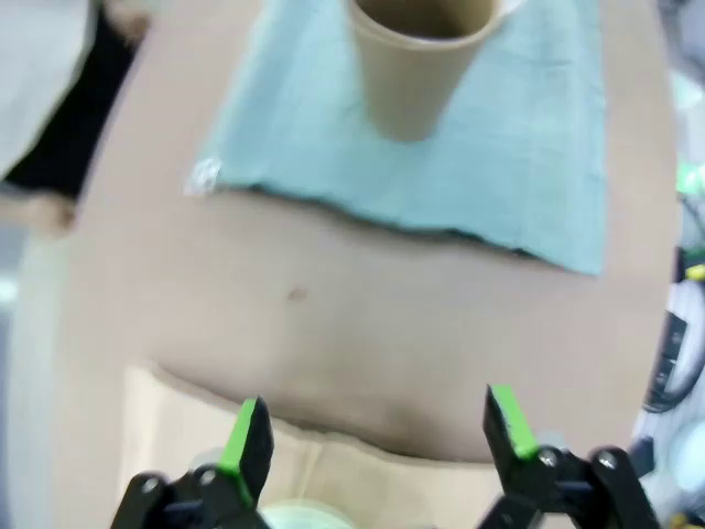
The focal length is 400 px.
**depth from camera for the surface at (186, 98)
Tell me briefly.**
The surface at (186, 98) has a depth from the camera of 0.345 m.

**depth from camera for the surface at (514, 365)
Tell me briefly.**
The surface at (514, 365) has a depth from the camera of 0.315 m.

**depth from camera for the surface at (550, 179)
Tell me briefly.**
The surface at (550, 179) has a depth from the camera of 0.328 m.

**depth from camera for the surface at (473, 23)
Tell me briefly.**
The surface at (473, 23) has a depth from the camera of 0.204 m.

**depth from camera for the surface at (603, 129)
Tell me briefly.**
The surface at (603, 129) has a depth from the camera of 0.335 m.

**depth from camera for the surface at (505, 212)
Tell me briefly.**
The surface at (505, 212) has a depth from the camera of 0.323 m.

